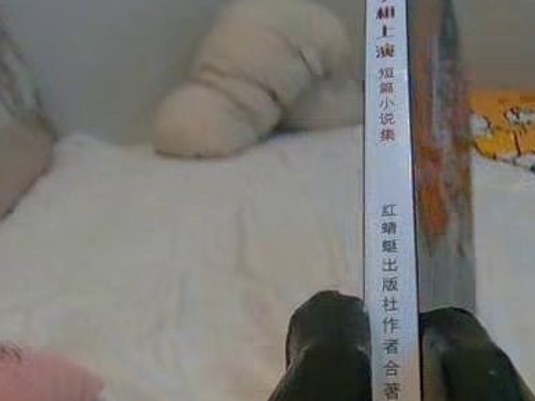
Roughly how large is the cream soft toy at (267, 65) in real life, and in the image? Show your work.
Physical size ≈ 33.5 cm
Opposite edges: (177, 88), (349, 46)
Apparent size = √((349 − 177)² + (88 − 46)²) = 177 px
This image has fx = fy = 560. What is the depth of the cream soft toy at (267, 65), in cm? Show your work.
Distance from the camera = focal length × physical size / apparent size = 560 × 33.5 / 177 = 106.0 cm
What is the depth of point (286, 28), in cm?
100.4
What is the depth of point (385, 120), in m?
0.100
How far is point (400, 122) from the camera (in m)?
0.099
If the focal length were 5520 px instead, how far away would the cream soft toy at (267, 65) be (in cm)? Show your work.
Distance from the camera = focal length × physical size / apparent size = 5520 × 33.5 / 177 = 1044.7 cm
